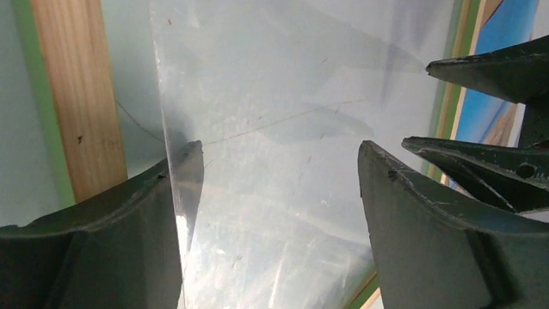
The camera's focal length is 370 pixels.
Find the depth of the thin curved scratch at (351, 101). -> ~236 millimetres
Right or left: which way to slide the gripper toward the thin curved scratch at (351, 101)? -> Right
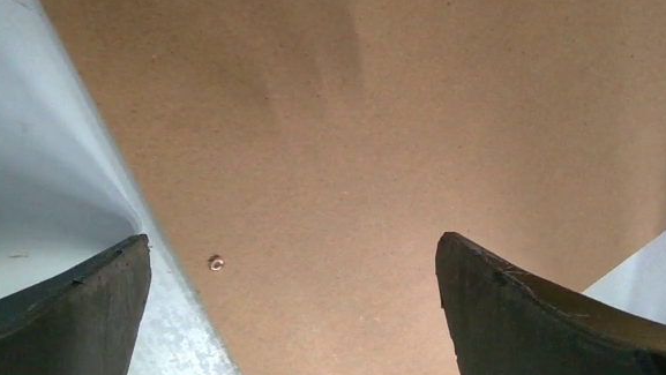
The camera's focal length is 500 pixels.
Find the depth of the brown backing board at (387, 75). -> ~164 millimetres
Right or left: which way to slide the gripper toward the brown backing board at (387, 75)? -> Right
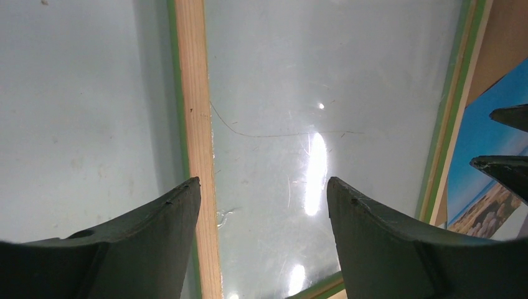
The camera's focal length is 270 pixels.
Find the depth of the tan strip at (195, 135). -> ~181 millimetres
Right or left: which way to slide the gripper toward the thin curved scratch at (303, 133)? -> Right
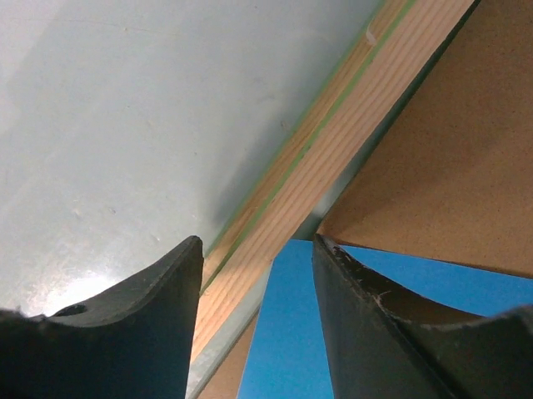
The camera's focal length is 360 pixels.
Find the depth of the brown backing board at (476, 191). -> ~148 millimetres
Right or left: which way to slide the gripper toward the tan strip at (432, 17)? -> Right
